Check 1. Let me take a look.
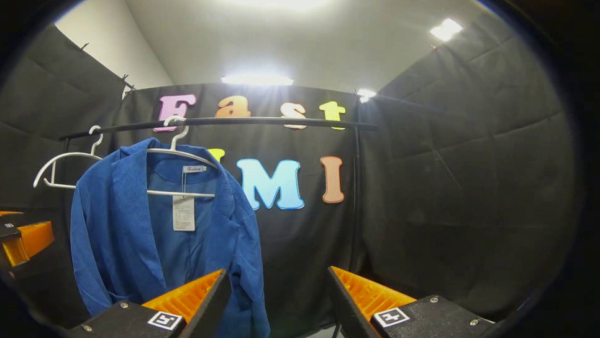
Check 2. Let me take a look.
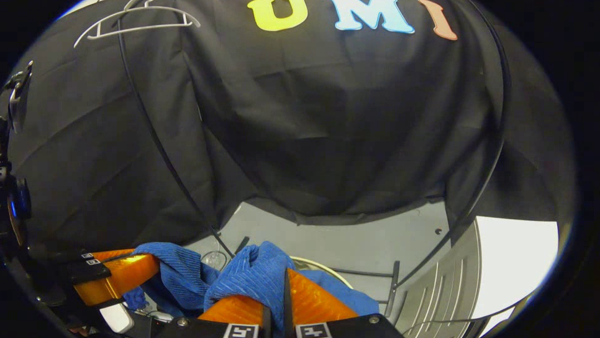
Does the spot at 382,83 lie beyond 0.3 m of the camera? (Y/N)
Y.
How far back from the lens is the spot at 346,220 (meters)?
1.114 m.
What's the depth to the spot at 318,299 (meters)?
0.095 m.
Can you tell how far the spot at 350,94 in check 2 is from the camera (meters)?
0.744 m.
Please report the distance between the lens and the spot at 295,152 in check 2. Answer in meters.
0.919 m.
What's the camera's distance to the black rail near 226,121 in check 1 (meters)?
0.396 m.
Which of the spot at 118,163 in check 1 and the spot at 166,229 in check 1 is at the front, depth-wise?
The spot at 118,163 in check 1.
